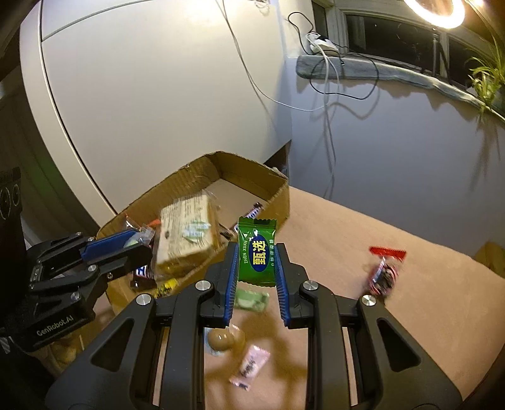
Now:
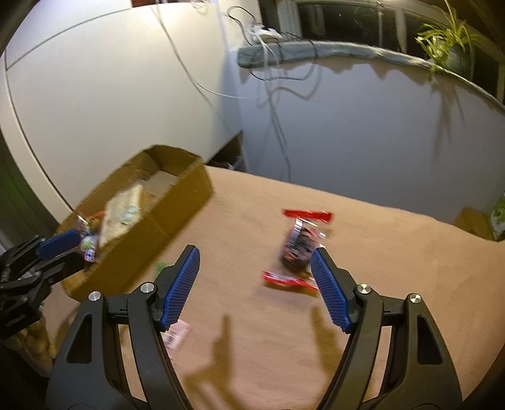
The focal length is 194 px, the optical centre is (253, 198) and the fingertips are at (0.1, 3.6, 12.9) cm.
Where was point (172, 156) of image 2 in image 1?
[242, 167]
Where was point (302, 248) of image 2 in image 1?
[384, 284]
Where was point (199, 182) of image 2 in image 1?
[282, 205]
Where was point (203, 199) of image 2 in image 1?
[281, 222]
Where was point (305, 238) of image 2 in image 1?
[387, 275]
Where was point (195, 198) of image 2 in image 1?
[276, 221]
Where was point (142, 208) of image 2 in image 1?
[211, 224]
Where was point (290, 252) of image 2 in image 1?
[375, 287]
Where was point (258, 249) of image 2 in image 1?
[339, 280]
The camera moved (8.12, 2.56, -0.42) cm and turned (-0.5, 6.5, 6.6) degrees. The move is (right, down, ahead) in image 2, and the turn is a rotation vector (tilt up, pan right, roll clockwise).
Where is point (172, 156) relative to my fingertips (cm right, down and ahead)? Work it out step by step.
In image 1: (242, 167)
Lens distortion: too large to triangulate
Estimated depth ~ 30.9 cm
Right of the camera ~ -14.0 cm
Down from the camera ~ -7.3 cm
Offset = (right, down, depth) - fingertips = (-14.0, -7.3, 30.9) - (0.1, 3.6, 12.9) = (-14.1, -10.9, 18.0) cm
Would the fingertips close on that exact spot? no
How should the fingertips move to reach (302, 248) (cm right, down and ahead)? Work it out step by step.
In image 1: (384, 284)
Lens distortion: too large to triangulate
Estimated depth ~ 17.3 cm
Right of the camera ~ 4.5 cm
Down from the camera ~ 4.7 cm
Offset = (right, down, depth) - fingertips = (4.5, 4.7, 17.3) - (0.1, 3.6, 12.9) = (4.4, 1.1, 4.4) cm
Would the fingertips close on that exact spot? no
